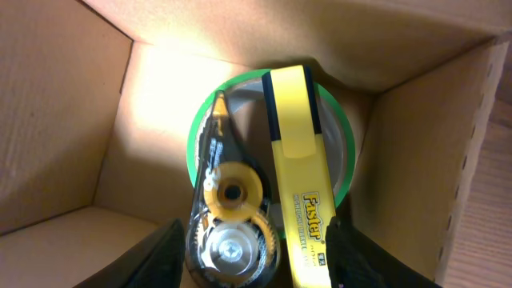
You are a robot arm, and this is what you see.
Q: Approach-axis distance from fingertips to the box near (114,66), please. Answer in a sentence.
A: The forward distance from the fingertips along the gripper's pointing direction to the box near (114,66) is 114mm.
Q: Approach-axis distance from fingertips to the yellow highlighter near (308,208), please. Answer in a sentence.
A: The forward distance from the fingertips along the gripper's pointing direction to the yellow highlighter near (308,208) is 24mm.
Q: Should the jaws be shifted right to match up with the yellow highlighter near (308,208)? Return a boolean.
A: true
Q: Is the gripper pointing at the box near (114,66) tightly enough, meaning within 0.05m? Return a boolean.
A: false
